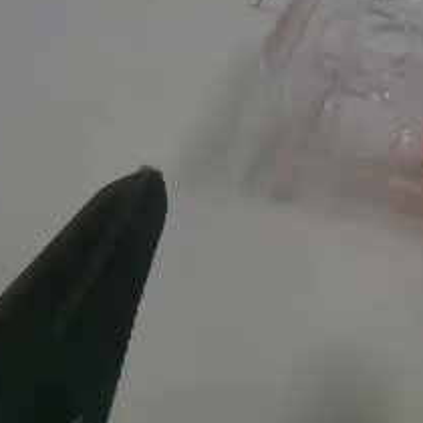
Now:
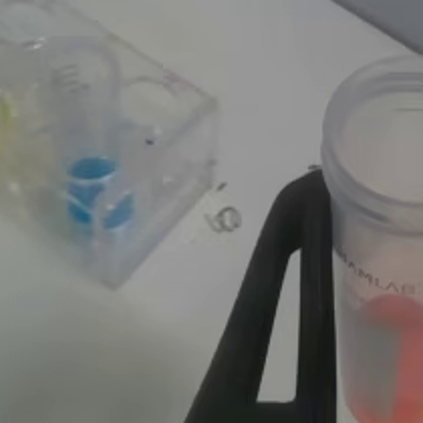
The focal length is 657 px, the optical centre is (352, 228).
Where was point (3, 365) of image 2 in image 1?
out of view
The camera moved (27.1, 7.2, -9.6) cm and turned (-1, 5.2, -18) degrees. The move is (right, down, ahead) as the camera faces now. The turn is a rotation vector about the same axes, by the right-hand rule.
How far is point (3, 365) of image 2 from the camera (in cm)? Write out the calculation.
In image 1: out of view, so can't triangulate
Depth by eye: about 29.8 cm
